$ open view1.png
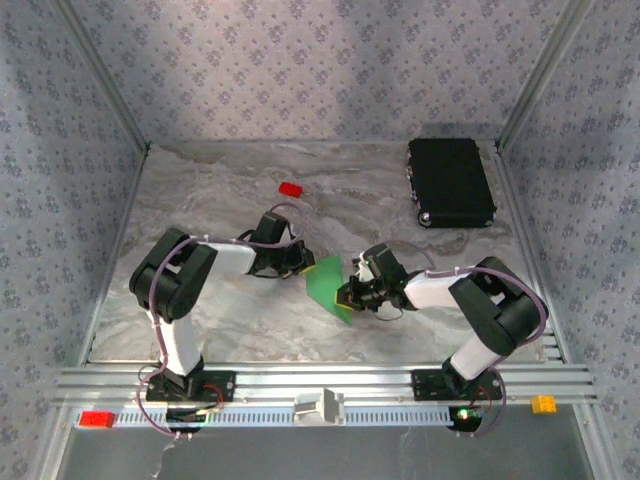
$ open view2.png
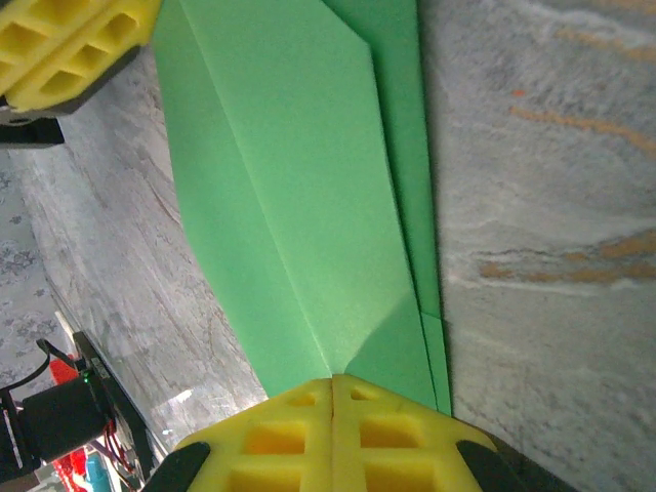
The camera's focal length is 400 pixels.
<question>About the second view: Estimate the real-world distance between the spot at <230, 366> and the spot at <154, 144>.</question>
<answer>Best guess: 0.083 m.</answer>
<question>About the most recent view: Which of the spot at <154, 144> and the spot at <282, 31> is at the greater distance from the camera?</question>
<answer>It's the spot at <154, 144>.</answer>
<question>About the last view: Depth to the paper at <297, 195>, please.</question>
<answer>Depth: 0.081 m.</answer>
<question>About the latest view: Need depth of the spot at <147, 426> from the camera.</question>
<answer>Roughly 0.310 m from the viewpoint.</answer>
